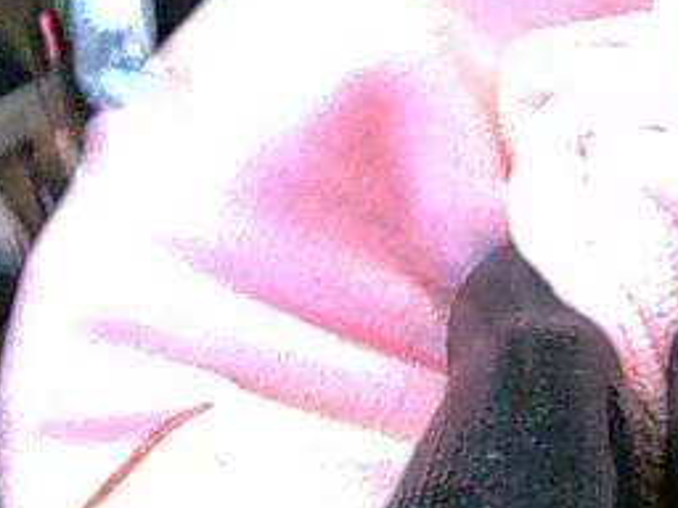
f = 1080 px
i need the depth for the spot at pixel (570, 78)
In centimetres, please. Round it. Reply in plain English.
Depth: 10 centimetres.
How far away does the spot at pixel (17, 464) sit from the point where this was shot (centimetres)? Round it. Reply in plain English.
12 centimetres or so.
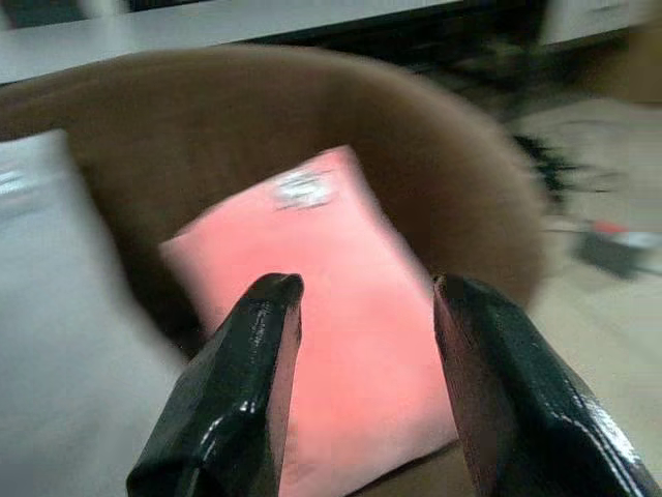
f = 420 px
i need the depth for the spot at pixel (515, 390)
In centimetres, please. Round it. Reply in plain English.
Depth: 6 centimetres.
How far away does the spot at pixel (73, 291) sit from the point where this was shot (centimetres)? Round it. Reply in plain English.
37 centimetres or so.
